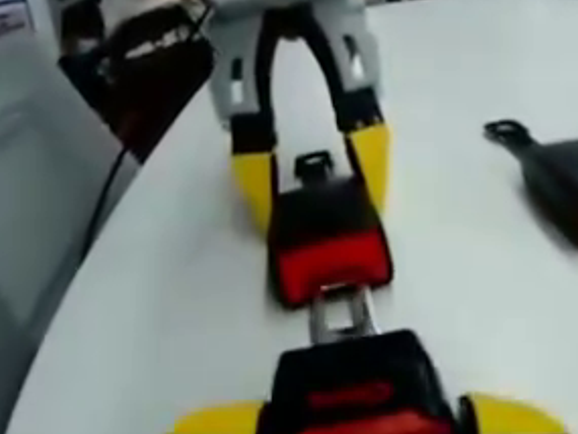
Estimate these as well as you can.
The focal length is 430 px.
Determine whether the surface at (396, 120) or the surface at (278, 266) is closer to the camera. The surface at (278, 266) is nearer the lens.
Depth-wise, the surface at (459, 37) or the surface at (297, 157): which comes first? The surface at (297, 157) is nearer.
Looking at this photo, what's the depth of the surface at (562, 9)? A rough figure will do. Depth: 0.79 metres.
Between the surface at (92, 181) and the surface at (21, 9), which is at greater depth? The surface at (21, 9), by depth.
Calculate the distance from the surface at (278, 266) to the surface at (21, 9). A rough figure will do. Looks like 2.34 metres.
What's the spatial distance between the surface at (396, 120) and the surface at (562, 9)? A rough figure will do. ~0.84 metres
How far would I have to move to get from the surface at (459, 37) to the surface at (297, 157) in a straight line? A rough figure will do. Somewhere around 0.49 metres.
